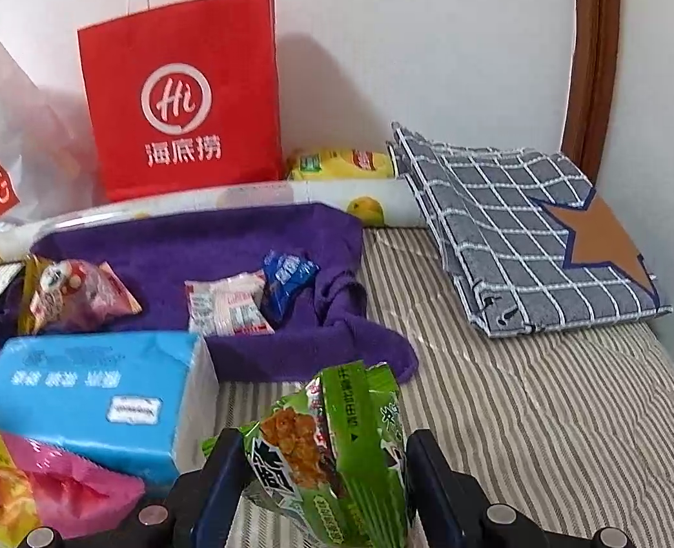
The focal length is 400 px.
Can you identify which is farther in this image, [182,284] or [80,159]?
[80,159]

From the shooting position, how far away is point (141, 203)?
404 mm

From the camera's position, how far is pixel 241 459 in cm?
9.8

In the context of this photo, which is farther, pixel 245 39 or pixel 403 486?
pixel 245 39

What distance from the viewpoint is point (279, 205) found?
410mm

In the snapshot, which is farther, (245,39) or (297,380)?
(245,39)

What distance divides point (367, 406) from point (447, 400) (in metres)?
0.180

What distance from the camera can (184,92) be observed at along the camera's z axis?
388mm

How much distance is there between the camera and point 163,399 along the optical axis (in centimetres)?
17.0

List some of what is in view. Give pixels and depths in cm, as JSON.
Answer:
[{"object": "white wrapped snack", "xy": [230, 305], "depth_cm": 27.7}, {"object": "blue tissue pack", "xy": [88, 399], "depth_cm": 16.4}, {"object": "blue sachet", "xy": [288, 276], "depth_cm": 31.6}, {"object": "green snack packet", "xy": [346, 470], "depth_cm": 7.6}, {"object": "checked cloth", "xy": [514, 225], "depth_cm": 39.2}, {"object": "pink-and-yellow snack bag", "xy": [36, 490], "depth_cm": 12.0}]

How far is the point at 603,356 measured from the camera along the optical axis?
0.283 meters

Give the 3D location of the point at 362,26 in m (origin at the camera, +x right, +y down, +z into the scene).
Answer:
(0.037, -0.347, 0.474)

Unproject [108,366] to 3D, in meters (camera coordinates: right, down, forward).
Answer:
(-0.123, 0.045, 0.184)

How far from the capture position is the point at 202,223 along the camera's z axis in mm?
402

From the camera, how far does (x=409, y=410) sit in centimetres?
23.9

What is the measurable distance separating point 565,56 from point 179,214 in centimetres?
61.4

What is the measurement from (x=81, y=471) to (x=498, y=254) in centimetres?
34.6

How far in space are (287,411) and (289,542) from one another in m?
0.126
